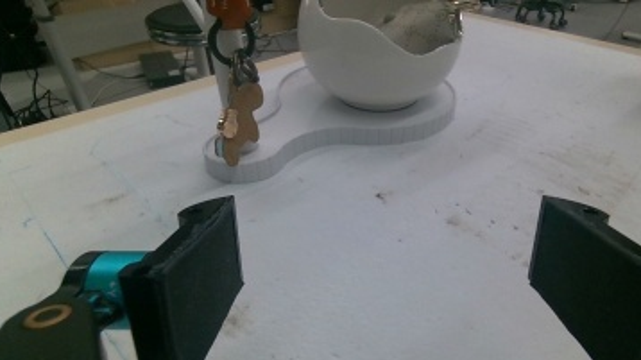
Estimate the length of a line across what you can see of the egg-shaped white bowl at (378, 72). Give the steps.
Physical size ≈ 12.1 cm
Edge pixels: (303, 55), (457, 55)
Size in the image = 457 − 303 = 154 px
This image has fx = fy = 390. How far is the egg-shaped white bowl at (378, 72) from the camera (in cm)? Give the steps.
Distance from the camera = focal length × physical size / size in the image = 390 × 12.1 / 154 = 30.6 cm
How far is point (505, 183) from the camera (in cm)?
28.0
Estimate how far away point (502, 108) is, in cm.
37.9
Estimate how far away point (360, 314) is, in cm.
19.1
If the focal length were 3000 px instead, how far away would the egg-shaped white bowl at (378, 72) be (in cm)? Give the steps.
Distance from the camera = focal length × physical size / size in the image = 3000 × 12.1 / 154 = 235.7 cm
